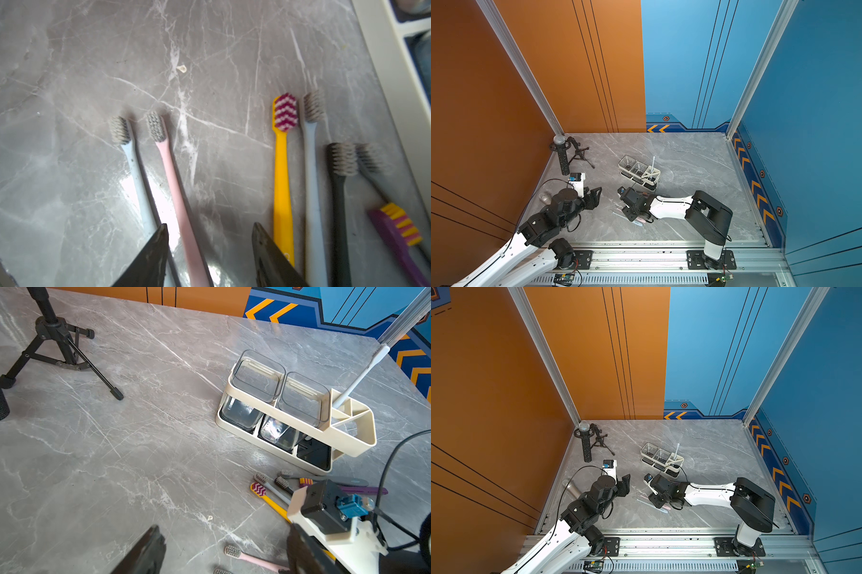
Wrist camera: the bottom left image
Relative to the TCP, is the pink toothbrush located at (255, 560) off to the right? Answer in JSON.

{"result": true}

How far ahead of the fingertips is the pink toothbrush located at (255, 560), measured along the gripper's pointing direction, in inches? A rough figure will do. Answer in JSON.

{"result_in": 4}

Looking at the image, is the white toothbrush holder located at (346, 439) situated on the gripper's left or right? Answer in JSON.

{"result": "right"}

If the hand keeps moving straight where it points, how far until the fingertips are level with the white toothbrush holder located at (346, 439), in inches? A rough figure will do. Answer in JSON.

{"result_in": 7}

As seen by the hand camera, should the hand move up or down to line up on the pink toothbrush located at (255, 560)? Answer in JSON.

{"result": "down"}

